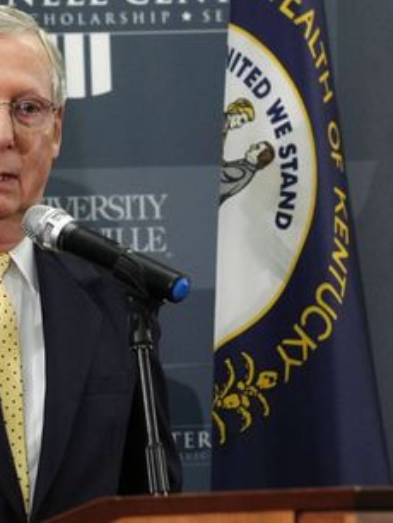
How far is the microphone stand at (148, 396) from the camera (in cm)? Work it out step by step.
Edges: (141, 298), (157, 495)
Real size across the line of sight ≈ 32.6 cm
Size in the image = √((157 − 141)² + (495 − 298)²) = 198 px
Focal length ≈ 2830 px
Distance from the camera = focal length × real size ÷ size in the image = 2830 × 32.6 ÷ 198 = 465.9 cm
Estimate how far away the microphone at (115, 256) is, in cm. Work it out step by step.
Edges: (25, 213), (187, 296)
Real size across the line of sight ≈ 31.4 cm
Size in the image = √((187 − 25)² + (296 − 213)²) = 182 px
Distance from the camera = focal length × real size ÷ size in the image = 2830 × 31.4 ÷ 182 = 488.3 cm
